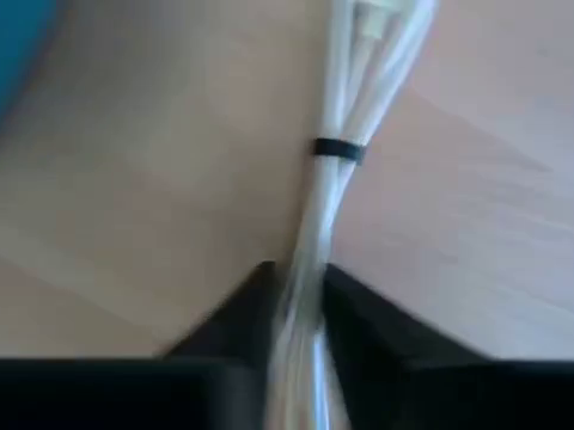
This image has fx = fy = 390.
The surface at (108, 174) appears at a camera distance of 0.09 m.
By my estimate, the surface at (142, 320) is 0.10 m from the camera.
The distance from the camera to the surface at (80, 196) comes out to 0.09 m.
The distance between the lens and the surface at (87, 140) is 0.09 m.
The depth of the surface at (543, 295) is 0.11 m.
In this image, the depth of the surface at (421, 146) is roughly 0.10 m.
